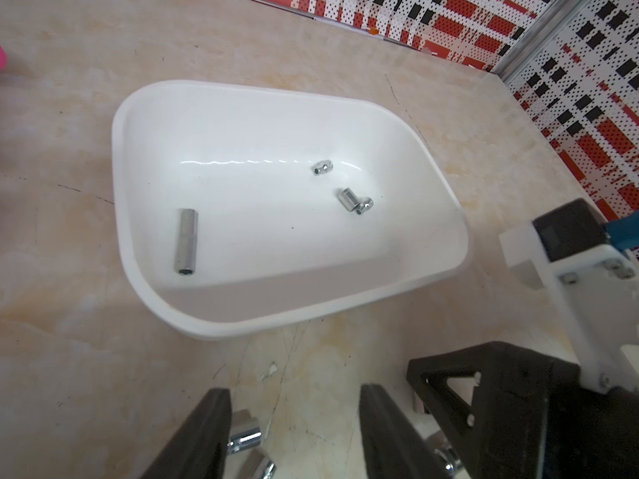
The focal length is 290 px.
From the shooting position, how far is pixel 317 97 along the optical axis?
0.796 feet

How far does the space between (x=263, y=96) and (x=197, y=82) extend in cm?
4.9

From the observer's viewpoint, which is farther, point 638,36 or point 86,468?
point 638,36

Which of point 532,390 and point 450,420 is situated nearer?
point 532,390

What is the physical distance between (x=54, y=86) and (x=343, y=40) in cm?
40.1

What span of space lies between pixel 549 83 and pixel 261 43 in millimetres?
653

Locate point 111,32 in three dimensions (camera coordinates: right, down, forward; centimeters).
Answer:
(-21.0, -19.6, 27.2)

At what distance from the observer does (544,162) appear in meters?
0.56

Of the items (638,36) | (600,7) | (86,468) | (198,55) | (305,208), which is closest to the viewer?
(86,468)

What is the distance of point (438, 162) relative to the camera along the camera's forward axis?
40.8cm

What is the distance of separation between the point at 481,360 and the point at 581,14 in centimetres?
79.4

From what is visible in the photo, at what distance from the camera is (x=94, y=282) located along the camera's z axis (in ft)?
0.56

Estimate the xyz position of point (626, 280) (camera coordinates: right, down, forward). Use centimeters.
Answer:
(14.4, 1.8, 15.1)

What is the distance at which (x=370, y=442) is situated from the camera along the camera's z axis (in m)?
0.09

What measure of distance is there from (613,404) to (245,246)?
0.21 meters

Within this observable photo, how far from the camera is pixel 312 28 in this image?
0.45 metres

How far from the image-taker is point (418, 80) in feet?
1.68

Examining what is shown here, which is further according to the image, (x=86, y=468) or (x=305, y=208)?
(x=305, y=208)

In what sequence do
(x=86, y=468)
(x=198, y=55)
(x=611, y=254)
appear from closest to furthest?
(x=86, y=468) → (x=611, y=254) → (x=198, y=55)

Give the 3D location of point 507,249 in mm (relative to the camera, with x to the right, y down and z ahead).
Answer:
(118, 6, 196)

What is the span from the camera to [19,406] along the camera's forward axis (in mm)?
132

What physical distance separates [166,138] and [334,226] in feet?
0.50

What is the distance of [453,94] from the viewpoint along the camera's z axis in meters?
0.54
